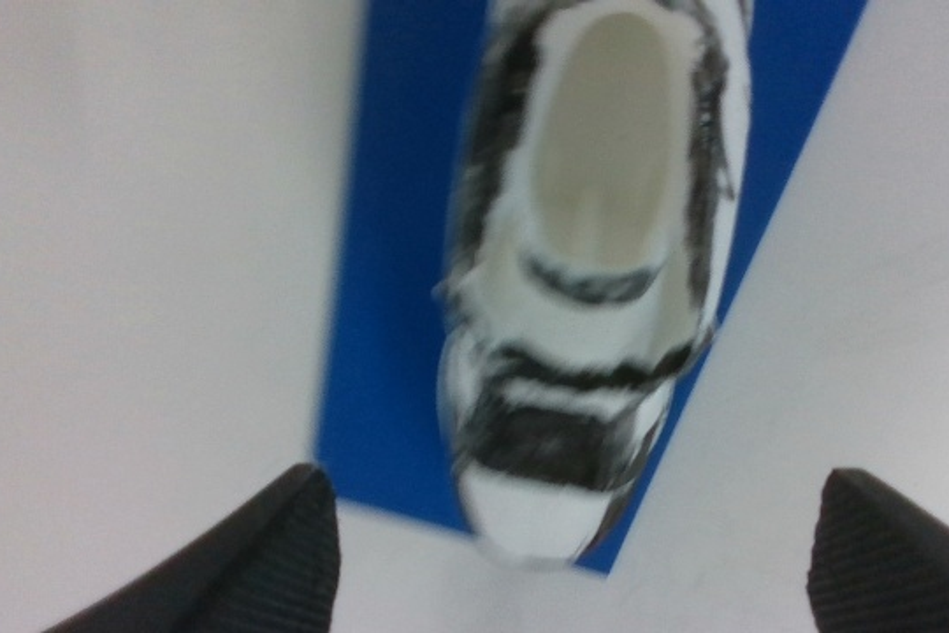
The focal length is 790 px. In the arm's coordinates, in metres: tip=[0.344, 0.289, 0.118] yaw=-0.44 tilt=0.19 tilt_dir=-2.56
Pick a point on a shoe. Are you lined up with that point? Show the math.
Shoe: at (557, 407)
Going straight down, the gripper lands at: (580, 367)
Error right in the image: about -0.004 m
Error up in the image: about -0.010 m
Image right, in the arm's axes = (cos(yaw), sin(yaw)) = (cos(-0.44), sin(-0.44)) = (0.905, -0.426)
Image up, in the arm's axes = (-sin(yaw), cos(yaw)) = (0.426, 0.905)
Move = error right * image right + error up * image up = -0.004 * (0.905, -0.426) + (-0.010) * (0.426, 0.905) = (-0.008, -0.007) m
Goal = tip + move = (0.344, 0.289) + (-0.008, -0.007) = (0.336, 0.282) m
Distance to move = sqrt((-0.008)^2 + (-0.007)^2) = 0.011 m
Lined up (within 0.02 m)? 0.011 < 0.02, so yes
